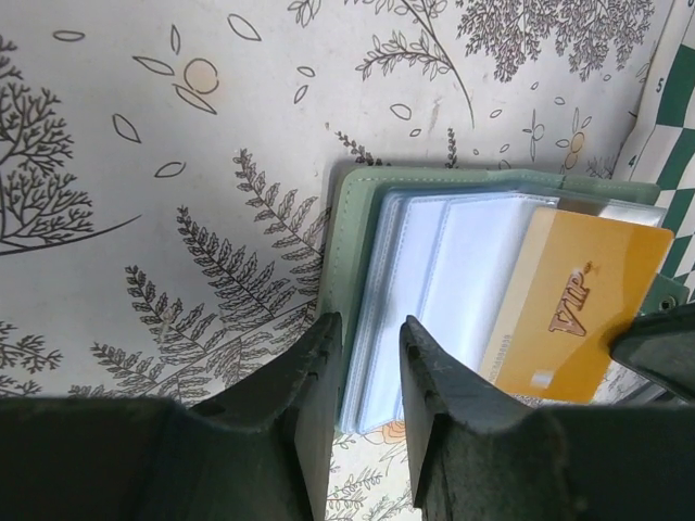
<question>Compute the distance along the gripper's forward axis from the finger tips to the gold credit card near column 575, row 305. Give it in millimetres.</question>
<answer>around 23 mm</answer>
<question>Looking down from my wrist, is the gold credit card near column 575, row 305 off to my left? (Y/N)</question>
<answer>N</answer>
<question>The green cover near column 351, row 228: how far in front of the fingers, along the direction the hand points? Give it in millimetres.</question>
<answer>around 15 mm</answer>
<question>In which direction and by how much should the end effector translate sideways to align with the green cover near column 351, row 228? Give it in millimetres.</question>
<answer>left 4 mm</answer>
